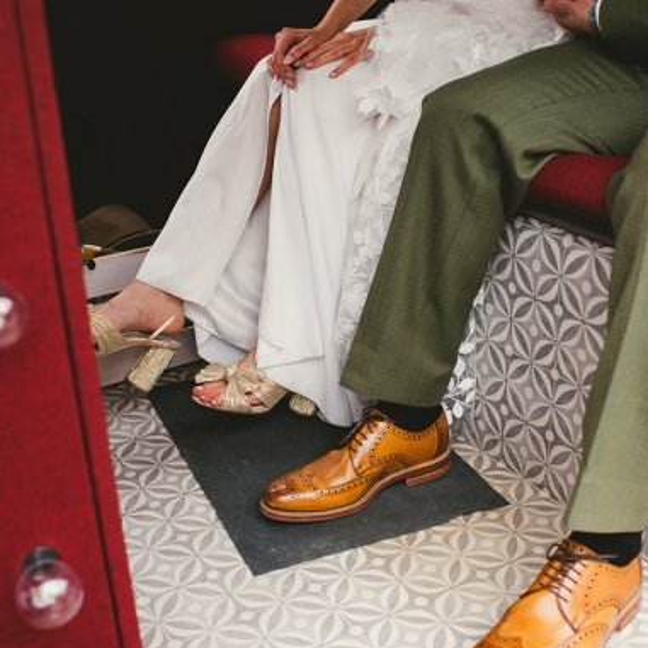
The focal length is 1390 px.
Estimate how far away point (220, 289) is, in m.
2.415
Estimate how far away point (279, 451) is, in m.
2.291
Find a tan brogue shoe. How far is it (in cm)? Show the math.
Location: (359, 470)
Opposite edges: (262, 511), (448, 432)
Apparent span = sqrt((448 - 262)^2 + (511 - 432)^2) = 202 px
True span: about 31.0 cm
Depth = focal length * true span / apparent span = 1390 * 31.0 / 202 = 213.3 cm
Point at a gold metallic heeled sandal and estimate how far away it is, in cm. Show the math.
Location: (240, 390)
Opposite edges: (194, 380), (283, 397)
Apparent span = sqrt((283 - 194)^2 + (397 - 380)^2) = 91 px
True span: about 14.8 cm
Depth = focal length * true span / apparent span = 1390 * 14.8 / 91 = 226.1 cm
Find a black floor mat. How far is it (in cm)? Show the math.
Location: (281, 451)
Opposite edges: (162, 420), (505, 502)
Apparent span = sqrt((505 - 162)^2 + (502 - 420)^2) = 353 px
True span: about 56.1 cm
Depth = focal length * true span / apparent span = 1390 * 56.1 / 353 = 220.9 cm
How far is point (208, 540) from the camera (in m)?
2.086
